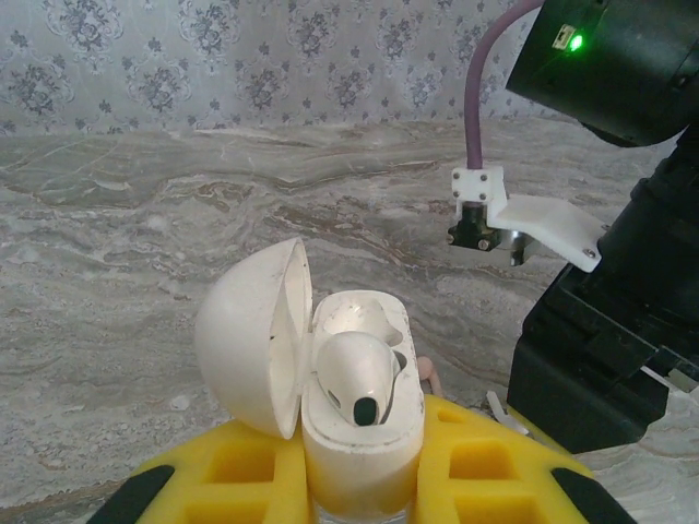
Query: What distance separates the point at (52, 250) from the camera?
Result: 31.4 centimetres.
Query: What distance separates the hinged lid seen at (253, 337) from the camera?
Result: 6.2 centimetres.
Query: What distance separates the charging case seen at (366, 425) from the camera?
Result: 6.4 centimetres.
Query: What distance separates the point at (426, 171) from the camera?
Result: 49.8 centimetres.
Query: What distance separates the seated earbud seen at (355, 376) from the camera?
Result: 6.7 centimetres.
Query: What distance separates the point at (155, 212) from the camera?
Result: 36.6 centimetres.
